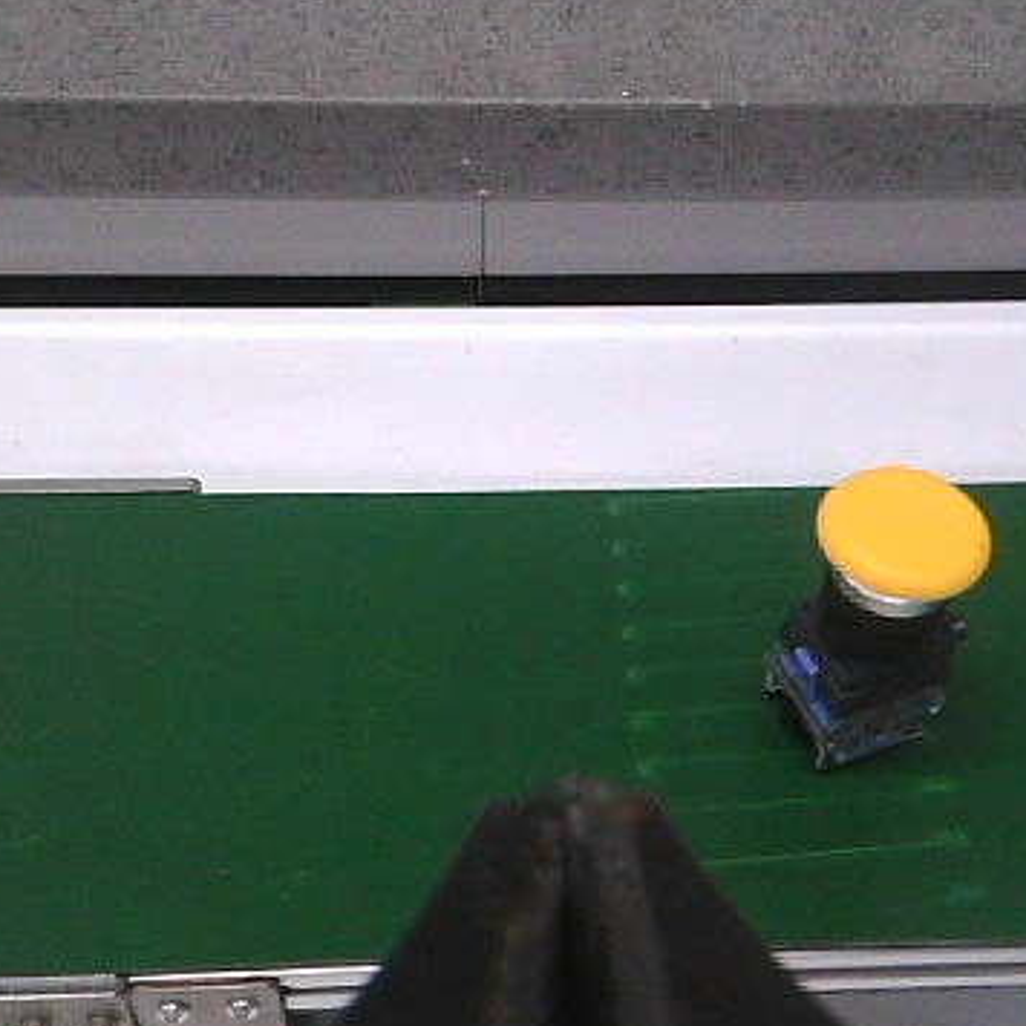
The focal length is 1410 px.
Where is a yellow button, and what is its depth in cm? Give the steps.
Location: (894, 528)
Opposite edges: (819, 534), (989, 534)
Span in pixels = 989 - 819 = 170 px
True span ≈ 3.8 cm
Depth = focal length * true span / span in pixels = 1410 * 3.8 / 170 = 31.5 cm
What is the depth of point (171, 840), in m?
0.340
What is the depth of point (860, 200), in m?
0.546
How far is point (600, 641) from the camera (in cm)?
38.5
